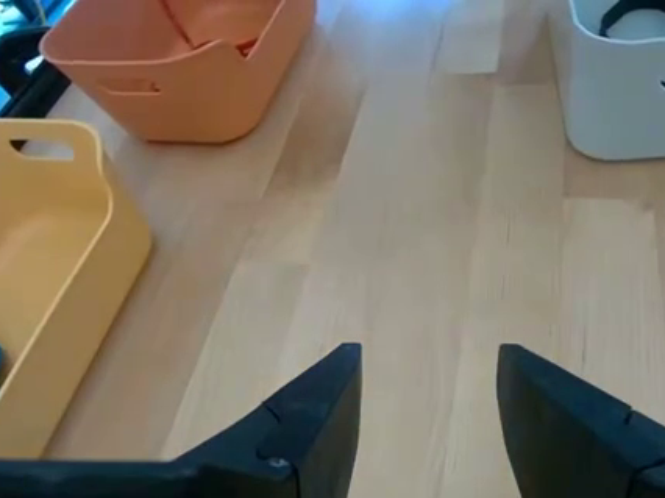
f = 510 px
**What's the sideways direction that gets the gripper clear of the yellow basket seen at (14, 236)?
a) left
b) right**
b

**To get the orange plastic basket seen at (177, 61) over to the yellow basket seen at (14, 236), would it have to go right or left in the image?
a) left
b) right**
a

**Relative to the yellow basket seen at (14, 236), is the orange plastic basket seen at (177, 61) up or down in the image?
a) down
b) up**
b

